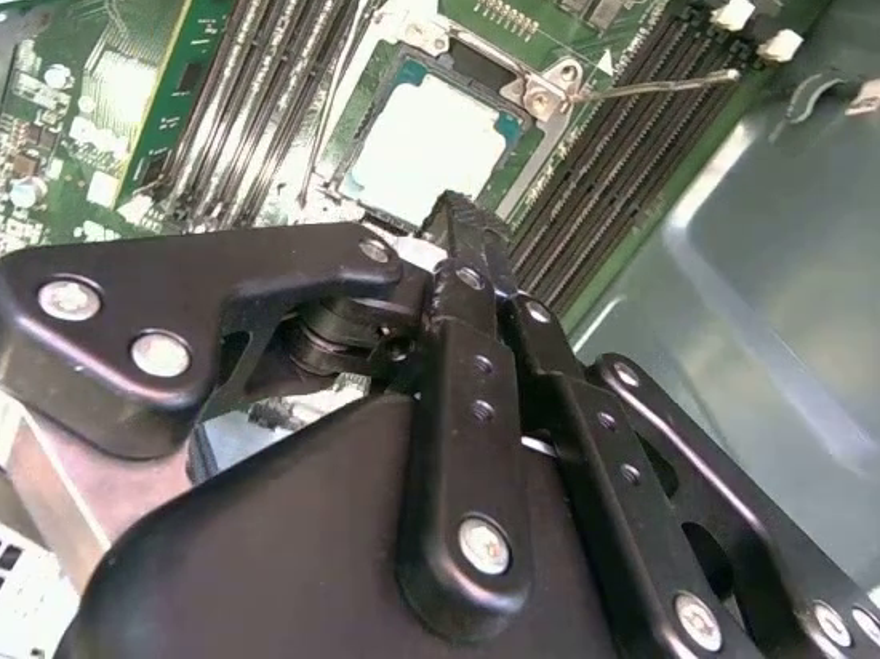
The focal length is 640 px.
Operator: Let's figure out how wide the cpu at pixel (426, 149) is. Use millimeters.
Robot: 43
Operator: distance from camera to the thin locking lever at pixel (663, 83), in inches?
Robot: 8.4
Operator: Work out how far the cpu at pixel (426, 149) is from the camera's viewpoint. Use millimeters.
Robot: 217
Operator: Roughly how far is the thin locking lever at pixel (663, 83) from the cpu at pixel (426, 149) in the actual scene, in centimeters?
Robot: 8.3
